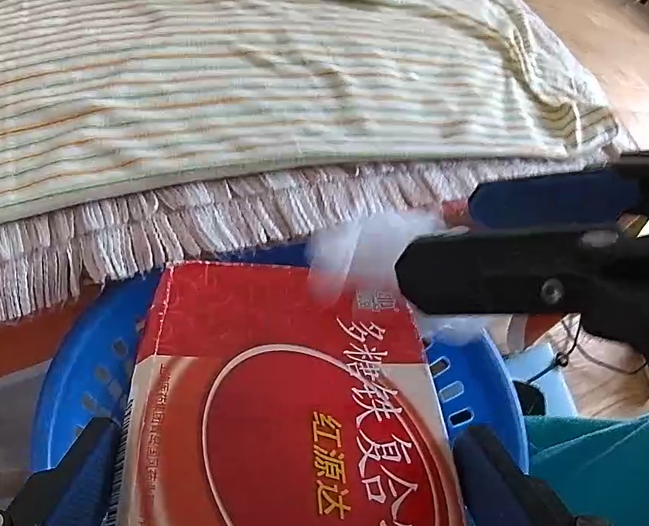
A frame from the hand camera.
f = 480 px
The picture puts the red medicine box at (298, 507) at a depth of 9.2 centimetres.
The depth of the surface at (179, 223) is 18.2 centimetres.
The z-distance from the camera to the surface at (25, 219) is 16.3 centimetres.
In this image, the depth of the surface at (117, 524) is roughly 8.3 centimetres.
